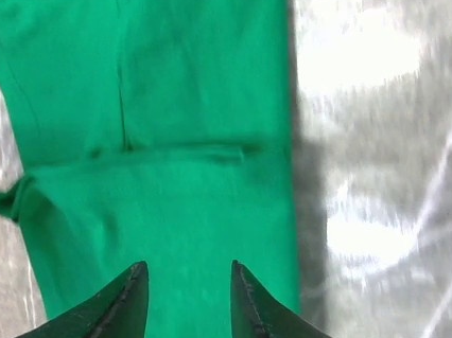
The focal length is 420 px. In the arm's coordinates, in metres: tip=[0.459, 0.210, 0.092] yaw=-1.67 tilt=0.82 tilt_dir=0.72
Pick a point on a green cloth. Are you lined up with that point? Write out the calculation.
Green cloth: pixel (143, 76)
Spot straight below the gripper: (273, 224)
Gap right in the image: about -0.075 m
Gap up in the image: about 0.065 m
Image right, in the arm's axes = (cos(yaw), sin(yaw)) = (cos(-1.67), sin(-1.67)) = (-0.099, -0.995)
Image up, in the arm's axes = (-sin(yaw), cos(yaw)) = (0.995, -0.099)
Move = gap right * image right + gap up * image up = -0.075 * (-0.099, -0.995) + 0.065 * (0.995, -0.099) = (0.072, 0.068) m
Target = tip + move = (0.459, 0.210) + (0.072, 0.068) = (0.531, 0.278) m
Distance to move = sqrt(0.072^2 + 0.068^2) = 0.099 m
Lined up (within 0.02 m)? 0.099 >= 0.02, so no
